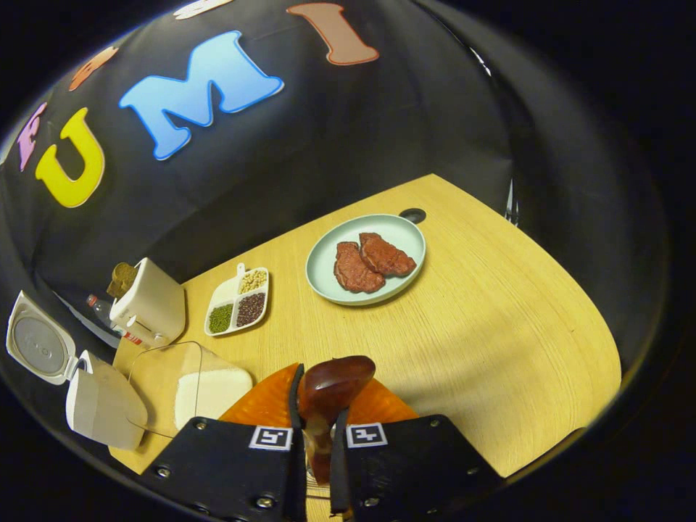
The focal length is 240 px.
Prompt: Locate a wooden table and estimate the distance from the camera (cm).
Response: <503, 326>, 21.6 cm

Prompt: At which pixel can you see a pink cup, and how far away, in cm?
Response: not found

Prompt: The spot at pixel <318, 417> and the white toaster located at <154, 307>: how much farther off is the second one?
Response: around 24.9 cm

